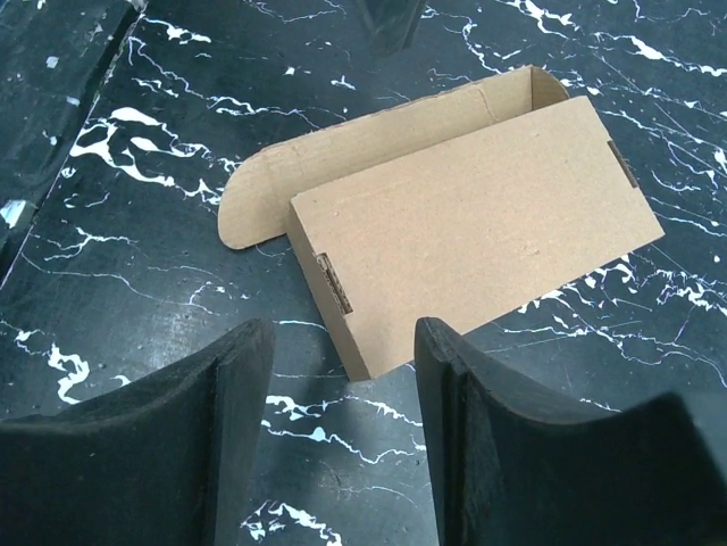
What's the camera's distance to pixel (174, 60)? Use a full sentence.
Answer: Relative to the camera, pixel (174, 60) sits at a depth of 27.1 centimeters.
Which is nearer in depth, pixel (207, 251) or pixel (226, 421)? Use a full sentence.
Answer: Looking at pixel (207, 251) and pixel (226, 421), what sits nearer the lens is pixel (226, 421).
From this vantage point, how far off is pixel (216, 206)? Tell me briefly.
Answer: The photo places pixel (216, 206) at a depth of 25.3 centimeters.
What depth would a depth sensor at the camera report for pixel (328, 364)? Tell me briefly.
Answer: The z-distance from the camera to pixel (328, 364) is 24.3 centimeters.
